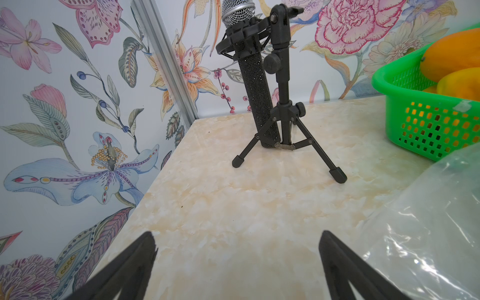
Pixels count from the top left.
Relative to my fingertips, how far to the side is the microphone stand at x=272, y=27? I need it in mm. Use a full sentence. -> In the left-right direction, the microphone stand at x=272, y=27 is displaced from the claw by 41 millimetres to the right.
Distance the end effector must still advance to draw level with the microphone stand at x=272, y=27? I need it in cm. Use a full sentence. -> Moving straight along its axis, the tool tip reaches the level of the microphone stand at x=272, y=27 after 17.4 centimetres.
